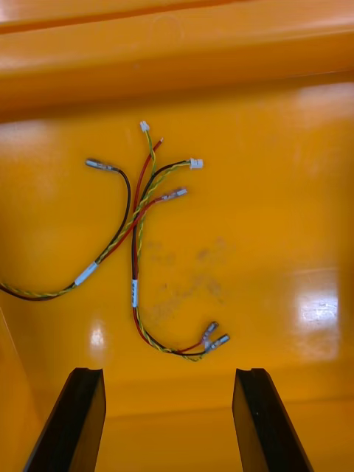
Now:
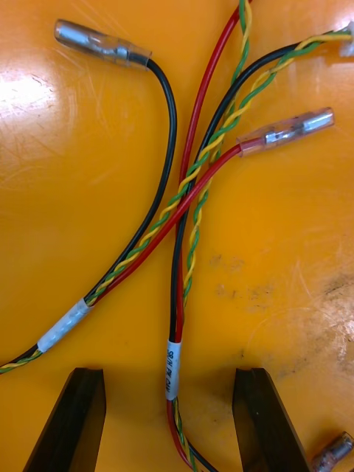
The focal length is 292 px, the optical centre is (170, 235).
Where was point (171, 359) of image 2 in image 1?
[133, 287]
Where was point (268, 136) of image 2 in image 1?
[164, 197]
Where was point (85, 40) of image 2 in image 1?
[96, 165]
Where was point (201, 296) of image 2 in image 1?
[145, 259]
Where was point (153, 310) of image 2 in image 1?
[124, 265]
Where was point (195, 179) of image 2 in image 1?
[139, 212]
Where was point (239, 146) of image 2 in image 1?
[154, 200]
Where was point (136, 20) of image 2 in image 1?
[114, 155]
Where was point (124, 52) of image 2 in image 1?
[110, 167]
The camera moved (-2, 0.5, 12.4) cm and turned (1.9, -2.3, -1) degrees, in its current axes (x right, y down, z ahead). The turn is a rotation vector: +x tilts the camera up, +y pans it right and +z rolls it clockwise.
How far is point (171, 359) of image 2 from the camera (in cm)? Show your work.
In image 1: (133, 287)
Lens distortion: small
Corrected for the turn = (133, 287) rotated by (-1.9, 2.3, 1) degrees = (144, 296)
Shift in y = 296 - 359 = -63 px
Pixels from centre = 296 - 235 = 61 px
Depth = (focal length * move down - pixels from centre * move ahead) / shift = (292 * 0.5 - 61 * 12.4) / (-63) = (146 - 756.4) / (-63) = -610.4 / (-63) = 9.7 cm
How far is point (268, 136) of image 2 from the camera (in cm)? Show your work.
In image 1: (164, 197)
Lens distortion: small
Corrected for the turn = (164, 197) rotated by (-1.9, 2.3, 1) degrees = (176, 207)
Shift in x = 176 - 268 = -92 px
Pixels from centre = 176 - 170 = 6 px
Depth = (focal length * move right - pixels from centre * move ahead) / shift = (292 * (-2) - 6 * 12.4) / (-92) = (-584 - 74.4) / (-92) = -658.4 / (-92) = 7.2 cm
